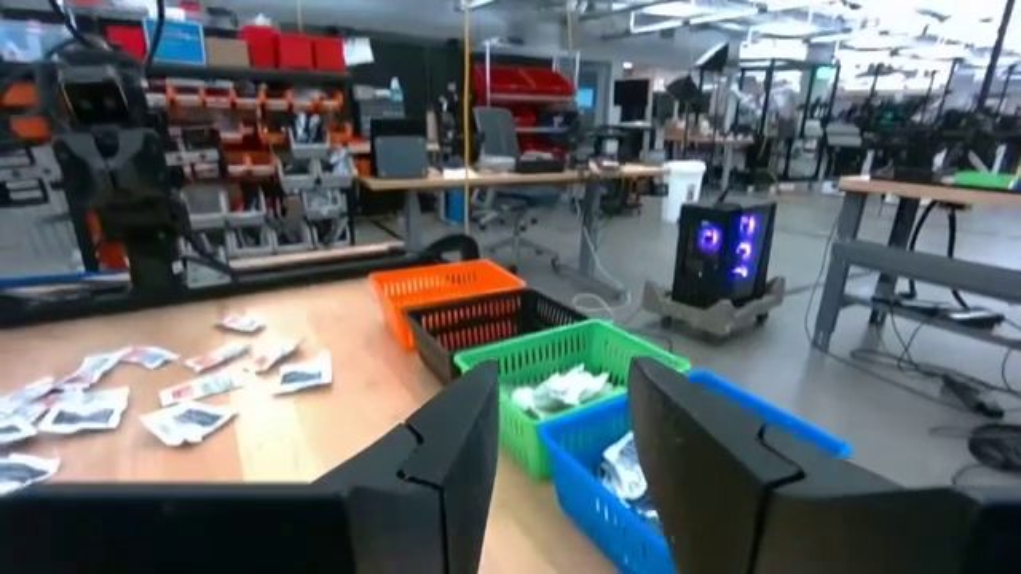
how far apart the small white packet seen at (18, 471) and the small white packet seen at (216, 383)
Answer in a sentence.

The straight-line distance between the small white packet seen at (18, 471) and the small white packet seen at (216, 383) is 140mm.

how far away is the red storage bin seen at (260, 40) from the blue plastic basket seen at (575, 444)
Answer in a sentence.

A string stretched from the blue plastic basket seen at (575, 444) to the red storage bin seen at (260, 40) would measure 2204mm.

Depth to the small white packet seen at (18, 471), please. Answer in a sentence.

From the lens, the small white packet seen at (18, 471) is about 345mm away.

